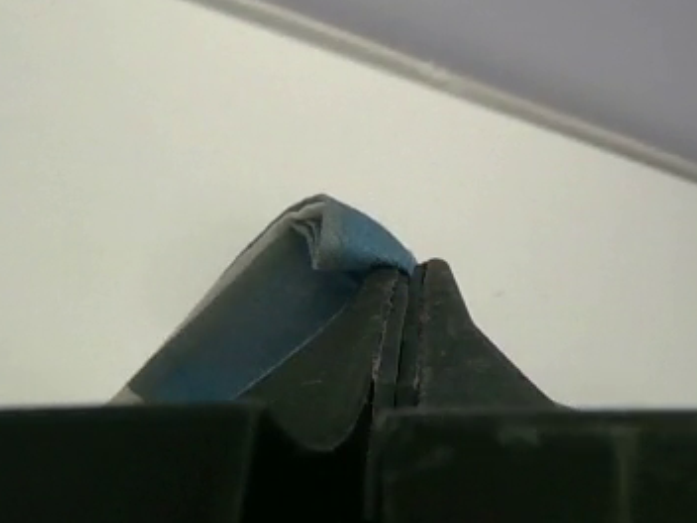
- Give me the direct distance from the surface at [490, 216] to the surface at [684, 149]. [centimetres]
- 29.8 centimetres.
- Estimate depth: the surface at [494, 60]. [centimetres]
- 67.7 centimetres.
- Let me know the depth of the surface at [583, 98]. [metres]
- 0.712 metres.
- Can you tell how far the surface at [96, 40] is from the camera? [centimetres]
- 53.6 centimetres.
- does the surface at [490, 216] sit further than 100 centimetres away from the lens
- No.
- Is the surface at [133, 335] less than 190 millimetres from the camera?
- No.
